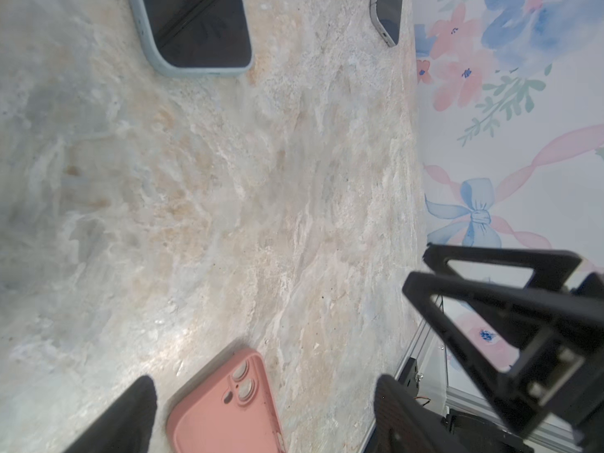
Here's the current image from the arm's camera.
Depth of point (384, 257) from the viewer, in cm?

40.7 centimetres

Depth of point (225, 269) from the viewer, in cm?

18.5 centimetres

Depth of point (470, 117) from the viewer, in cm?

52.9 centimetres

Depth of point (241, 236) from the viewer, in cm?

19.6 centimetres

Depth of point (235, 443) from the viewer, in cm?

19.8 centimetres

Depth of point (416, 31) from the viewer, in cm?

52.7 centimetres

